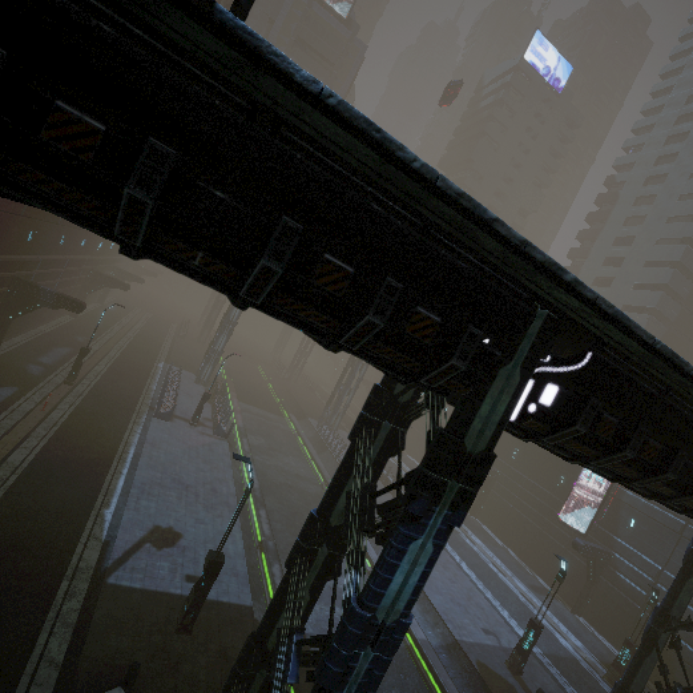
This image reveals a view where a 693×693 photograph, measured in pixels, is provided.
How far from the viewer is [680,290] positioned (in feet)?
158

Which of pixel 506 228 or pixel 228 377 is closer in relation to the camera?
pixel 506 228

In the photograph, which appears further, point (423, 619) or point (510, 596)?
point (510, 596)

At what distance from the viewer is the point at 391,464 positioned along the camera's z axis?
4379 centimetres

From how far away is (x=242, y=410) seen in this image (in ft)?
138

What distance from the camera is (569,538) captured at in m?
30.9

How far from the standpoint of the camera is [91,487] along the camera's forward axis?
58.7ft

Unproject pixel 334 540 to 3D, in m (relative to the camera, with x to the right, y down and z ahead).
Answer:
(-0.23, 4.14, 8.99)

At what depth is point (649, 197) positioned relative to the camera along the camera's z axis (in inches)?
2164

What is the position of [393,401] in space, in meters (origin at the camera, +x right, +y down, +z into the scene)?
(0.93, 1.08, 8.28)

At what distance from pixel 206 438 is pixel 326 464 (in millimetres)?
11905

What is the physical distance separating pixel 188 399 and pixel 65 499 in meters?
17.7

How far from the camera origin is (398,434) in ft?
29.2

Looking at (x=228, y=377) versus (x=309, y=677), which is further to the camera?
(x=228, y=377)

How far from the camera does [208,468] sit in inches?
953

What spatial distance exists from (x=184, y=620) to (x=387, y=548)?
987 centimetres

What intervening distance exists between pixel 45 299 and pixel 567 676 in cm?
3421

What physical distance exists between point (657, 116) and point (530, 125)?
19509 millimetres

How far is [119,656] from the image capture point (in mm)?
11447

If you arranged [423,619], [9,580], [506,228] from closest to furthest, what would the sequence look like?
[506,228]
[9,580]
[423,619]

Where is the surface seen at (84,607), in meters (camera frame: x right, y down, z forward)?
(-7.45, 7.47, 12.43)

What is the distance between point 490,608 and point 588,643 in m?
7.44

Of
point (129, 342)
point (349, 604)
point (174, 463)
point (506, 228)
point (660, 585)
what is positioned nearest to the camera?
point (506, 228)
